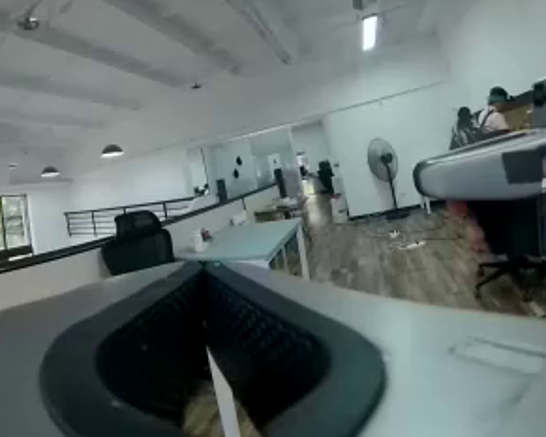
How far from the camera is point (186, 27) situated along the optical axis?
359.1cm

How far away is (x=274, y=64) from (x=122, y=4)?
12.719 feet

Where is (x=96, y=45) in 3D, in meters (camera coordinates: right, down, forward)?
(-2.873, -2.749, 3.441)

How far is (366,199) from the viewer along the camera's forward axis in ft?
19.118

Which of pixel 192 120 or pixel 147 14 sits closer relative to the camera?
pixel 147 14

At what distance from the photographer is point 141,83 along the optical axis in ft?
17.087

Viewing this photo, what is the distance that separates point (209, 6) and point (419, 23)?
13.070ft

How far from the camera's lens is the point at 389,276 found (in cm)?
307.7

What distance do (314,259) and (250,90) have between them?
12.883 ft

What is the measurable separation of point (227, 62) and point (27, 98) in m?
4.393

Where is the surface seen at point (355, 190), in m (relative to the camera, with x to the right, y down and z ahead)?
(1.689, -0.526, 5.899)

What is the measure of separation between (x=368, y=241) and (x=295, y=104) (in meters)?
3.175

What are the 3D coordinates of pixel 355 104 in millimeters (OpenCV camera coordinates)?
(1759, -2222, 5479)

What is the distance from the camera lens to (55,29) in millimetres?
2633

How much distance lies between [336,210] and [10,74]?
6.960 metres

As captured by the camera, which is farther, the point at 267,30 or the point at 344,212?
the point at 344,212

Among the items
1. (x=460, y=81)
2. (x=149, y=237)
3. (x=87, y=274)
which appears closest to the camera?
(x=87, y=274)

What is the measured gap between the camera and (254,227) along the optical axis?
2.823 meters

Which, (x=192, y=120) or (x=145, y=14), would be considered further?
(x=192, y=120)

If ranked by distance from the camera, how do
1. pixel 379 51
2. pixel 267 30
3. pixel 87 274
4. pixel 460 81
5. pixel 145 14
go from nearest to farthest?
pixel 87 274 → pixel 145 14 → pixel 267 30 → pixel 460 81 → pixel 379 51

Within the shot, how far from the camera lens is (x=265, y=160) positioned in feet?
20.481

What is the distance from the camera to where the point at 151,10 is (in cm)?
285.2

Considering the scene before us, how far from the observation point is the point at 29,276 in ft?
3.571
